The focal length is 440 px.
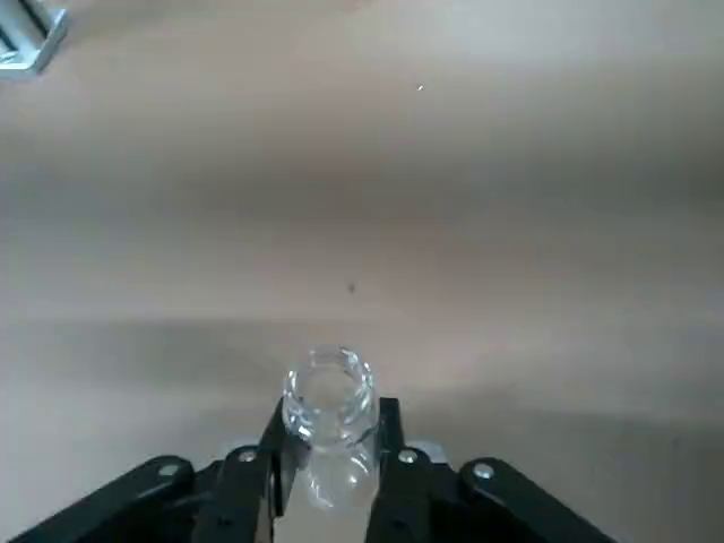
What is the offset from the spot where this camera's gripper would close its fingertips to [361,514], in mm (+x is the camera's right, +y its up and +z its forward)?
(7, -54, 36)

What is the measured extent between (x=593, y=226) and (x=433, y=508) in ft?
0.742

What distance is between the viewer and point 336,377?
0.141m

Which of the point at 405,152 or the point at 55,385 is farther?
the point at 405,152

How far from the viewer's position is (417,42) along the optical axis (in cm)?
35.5

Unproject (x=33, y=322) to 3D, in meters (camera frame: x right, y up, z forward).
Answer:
(-0.187, -0.026, 0.246)

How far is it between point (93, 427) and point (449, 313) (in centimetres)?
19.1

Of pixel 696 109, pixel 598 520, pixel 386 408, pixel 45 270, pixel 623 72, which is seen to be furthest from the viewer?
pixel 623 72

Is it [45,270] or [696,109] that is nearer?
[45,270]

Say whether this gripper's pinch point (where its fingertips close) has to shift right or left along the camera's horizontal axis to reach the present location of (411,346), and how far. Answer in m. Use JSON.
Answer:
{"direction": "right", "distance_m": 0.033}

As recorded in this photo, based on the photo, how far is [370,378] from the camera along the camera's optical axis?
5.51 inches

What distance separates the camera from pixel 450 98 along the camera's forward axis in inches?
12.66

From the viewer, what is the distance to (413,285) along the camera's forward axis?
0.814ft

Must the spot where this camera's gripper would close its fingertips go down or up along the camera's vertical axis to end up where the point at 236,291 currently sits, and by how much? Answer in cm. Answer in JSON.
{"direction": "up", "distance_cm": 4.3}

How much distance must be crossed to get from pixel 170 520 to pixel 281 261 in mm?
174

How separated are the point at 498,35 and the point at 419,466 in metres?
0.363

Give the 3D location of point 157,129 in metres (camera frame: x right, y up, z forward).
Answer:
(-0.150, 0.108, 0.318)

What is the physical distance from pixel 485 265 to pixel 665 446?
122 mm

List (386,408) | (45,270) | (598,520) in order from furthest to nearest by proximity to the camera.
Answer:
(45,270) → (598,520) → (386,408)

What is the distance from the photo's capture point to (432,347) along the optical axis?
0.230m

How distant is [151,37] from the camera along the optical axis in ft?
1.226

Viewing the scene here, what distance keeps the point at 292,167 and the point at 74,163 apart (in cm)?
15.6

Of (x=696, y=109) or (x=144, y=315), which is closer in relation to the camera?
(x=144, y=315)

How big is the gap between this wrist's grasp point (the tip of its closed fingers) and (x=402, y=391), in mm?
69

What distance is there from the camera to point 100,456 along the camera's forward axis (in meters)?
0.210

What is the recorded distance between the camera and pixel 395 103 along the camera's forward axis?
321 millimetres

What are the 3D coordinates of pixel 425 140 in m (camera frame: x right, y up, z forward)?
(0.043, 0.094, 0.302)
